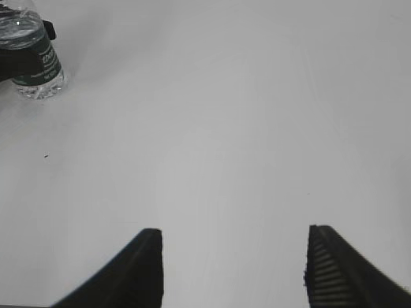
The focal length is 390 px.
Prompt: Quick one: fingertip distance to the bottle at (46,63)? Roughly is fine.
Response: 445 mm

